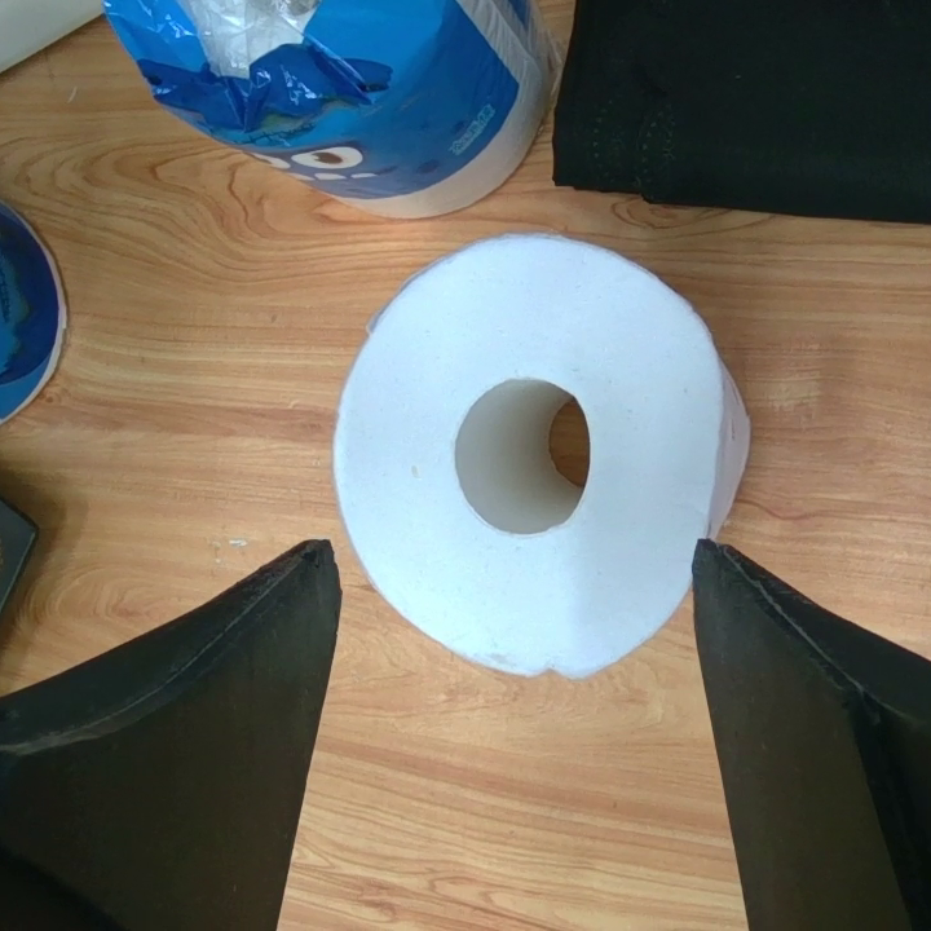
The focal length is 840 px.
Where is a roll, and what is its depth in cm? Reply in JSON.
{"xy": [533, 567], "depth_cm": 21.4}
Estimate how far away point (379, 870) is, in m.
0.363
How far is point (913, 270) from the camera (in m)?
0.290
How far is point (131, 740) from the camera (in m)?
0.073
